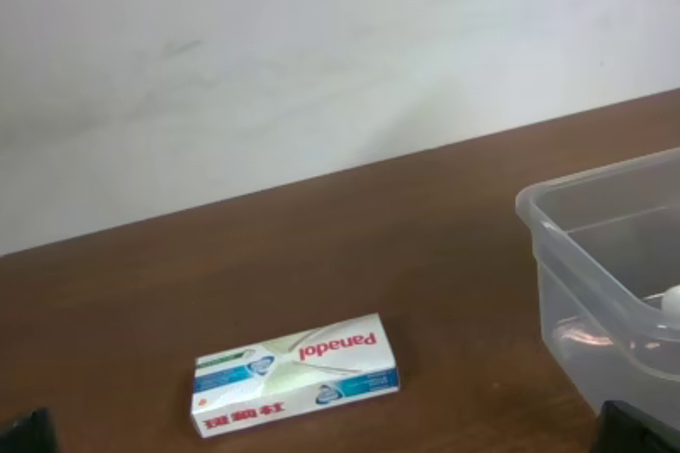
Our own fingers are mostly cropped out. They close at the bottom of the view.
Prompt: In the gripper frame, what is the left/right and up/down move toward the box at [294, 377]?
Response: Go 2.2 cm left and 14.4 cm down.

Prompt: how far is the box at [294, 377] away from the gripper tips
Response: The gap is 23.5 cm.

